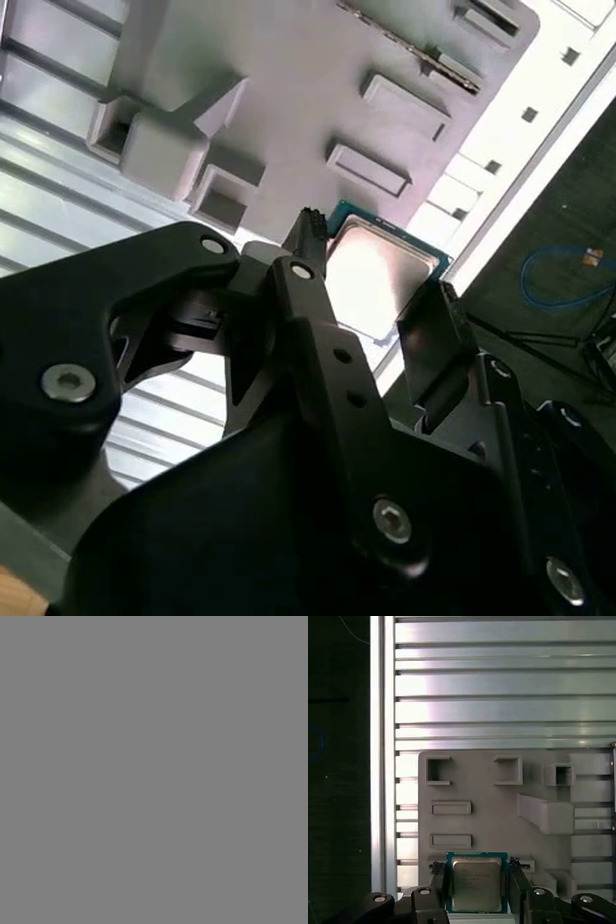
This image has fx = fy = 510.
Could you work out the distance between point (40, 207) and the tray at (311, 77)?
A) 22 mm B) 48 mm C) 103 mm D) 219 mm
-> D
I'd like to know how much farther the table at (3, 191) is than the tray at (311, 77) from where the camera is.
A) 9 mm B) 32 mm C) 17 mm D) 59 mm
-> D
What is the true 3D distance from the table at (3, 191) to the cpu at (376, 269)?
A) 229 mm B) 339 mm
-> B
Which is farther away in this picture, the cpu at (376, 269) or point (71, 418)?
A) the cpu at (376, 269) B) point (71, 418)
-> A
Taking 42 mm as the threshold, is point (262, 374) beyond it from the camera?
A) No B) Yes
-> B
